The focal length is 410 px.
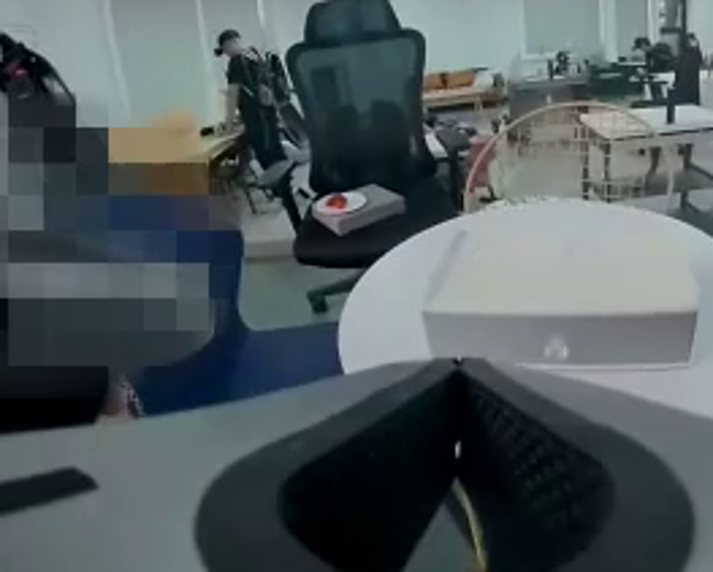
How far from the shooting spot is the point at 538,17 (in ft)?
14.622

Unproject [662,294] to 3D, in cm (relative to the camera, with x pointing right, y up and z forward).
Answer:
(24.3, -2.0, 27.9)

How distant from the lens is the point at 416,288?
1.732 ft

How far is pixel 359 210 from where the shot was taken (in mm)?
1215

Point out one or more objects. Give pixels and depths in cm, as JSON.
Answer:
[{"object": "box", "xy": [559, 294], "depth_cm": 32.6}]

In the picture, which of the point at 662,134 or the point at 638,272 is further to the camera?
the point at 662,134

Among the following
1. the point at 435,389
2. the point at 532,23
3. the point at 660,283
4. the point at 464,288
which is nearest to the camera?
the point at 435,389

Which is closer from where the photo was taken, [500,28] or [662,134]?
[662,134]

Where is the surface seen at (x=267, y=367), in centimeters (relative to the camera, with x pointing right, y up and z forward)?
(-17.3, -15.8, 83.7)

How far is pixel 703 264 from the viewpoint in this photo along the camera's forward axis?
0.378 m

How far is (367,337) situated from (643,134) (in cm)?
168.2

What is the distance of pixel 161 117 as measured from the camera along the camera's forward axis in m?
3.375

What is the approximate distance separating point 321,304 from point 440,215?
0.681 metres

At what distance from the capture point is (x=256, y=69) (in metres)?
3.033

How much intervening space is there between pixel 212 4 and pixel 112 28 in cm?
208.0

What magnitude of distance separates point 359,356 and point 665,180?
2.049 meters

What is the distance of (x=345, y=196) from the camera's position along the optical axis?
4.227 ft

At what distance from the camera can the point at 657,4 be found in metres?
3.806
